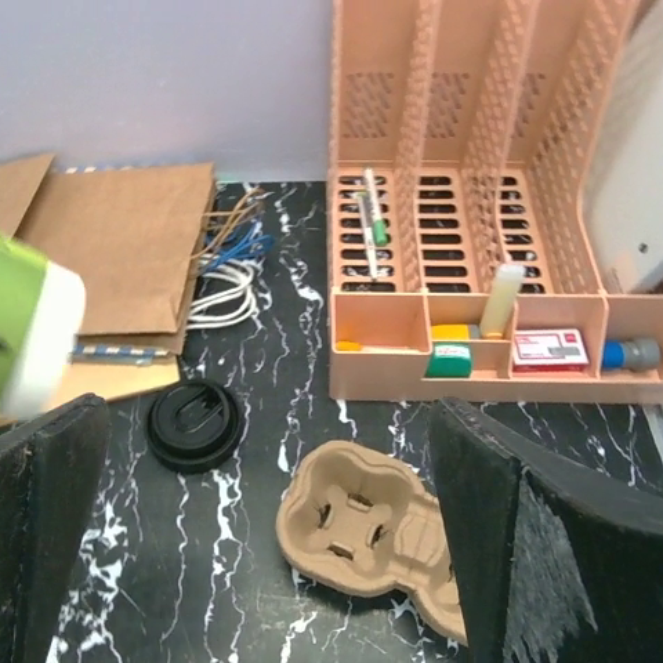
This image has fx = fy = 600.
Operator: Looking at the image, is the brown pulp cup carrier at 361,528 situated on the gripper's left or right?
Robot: I'm going with right.
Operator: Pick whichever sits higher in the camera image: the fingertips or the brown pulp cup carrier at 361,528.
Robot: In the camera image, the fingertips appear higher than the brown pulp cup carrier at 361,528.
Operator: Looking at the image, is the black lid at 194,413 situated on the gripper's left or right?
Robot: I'm going with left.
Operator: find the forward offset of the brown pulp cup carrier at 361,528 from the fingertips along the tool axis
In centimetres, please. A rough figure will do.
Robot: 11 centimetres more.
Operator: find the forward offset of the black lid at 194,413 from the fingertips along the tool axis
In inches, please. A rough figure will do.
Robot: About 8 inches along the axis.
